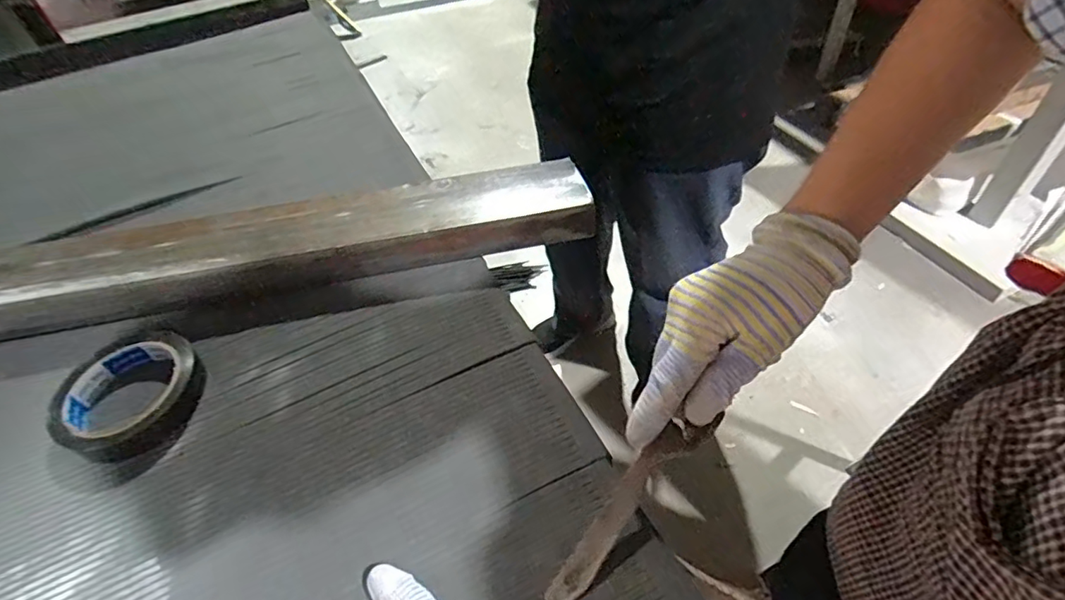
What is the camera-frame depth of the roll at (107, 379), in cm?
40.8
